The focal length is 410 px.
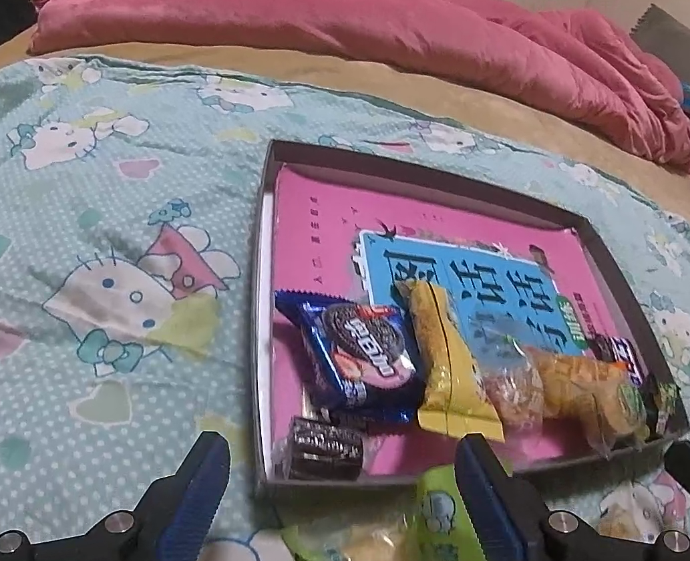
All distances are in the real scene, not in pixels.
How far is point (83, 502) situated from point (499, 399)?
196 millimetres

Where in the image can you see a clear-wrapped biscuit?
[511, 393]

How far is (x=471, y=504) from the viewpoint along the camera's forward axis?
0.318 feet

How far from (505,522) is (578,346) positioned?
24.1 cm

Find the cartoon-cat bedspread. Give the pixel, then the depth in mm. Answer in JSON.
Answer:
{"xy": [21, 290], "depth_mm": 182}

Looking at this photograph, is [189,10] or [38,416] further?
[189,10]

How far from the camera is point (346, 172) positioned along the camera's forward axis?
0.990 ft

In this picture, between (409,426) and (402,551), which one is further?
(409,426)

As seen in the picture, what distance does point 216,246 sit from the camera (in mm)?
236

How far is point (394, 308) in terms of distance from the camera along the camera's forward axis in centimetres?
21.1

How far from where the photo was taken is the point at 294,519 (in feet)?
0.49

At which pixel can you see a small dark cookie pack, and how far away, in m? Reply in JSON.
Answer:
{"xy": [324, 447], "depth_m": 0.146}

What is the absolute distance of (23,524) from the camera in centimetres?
10.9

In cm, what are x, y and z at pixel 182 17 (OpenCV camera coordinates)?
(-20.9, -35.3, 43.0)

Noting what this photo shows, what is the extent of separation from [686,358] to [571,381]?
9.51 inches

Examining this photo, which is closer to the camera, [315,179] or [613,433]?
[613,433]

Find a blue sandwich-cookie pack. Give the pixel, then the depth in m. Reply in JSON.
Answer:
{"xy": [355, 353], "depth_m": 0.182}

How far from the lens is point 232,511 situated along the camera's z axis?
5.73 inches

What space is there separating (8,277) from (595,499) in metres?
0.38

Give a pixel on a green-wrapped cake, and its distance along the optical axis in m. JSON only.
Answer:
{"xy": [395, 550], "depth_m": 0.130}

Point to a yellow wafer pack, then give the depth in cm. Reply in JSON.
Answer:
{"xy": [445, 366], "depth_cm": 17.3}

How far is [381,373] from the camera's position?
17.8cm

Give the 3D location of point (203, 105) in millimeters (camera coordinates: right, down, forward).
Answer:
(-131, -168, 347)
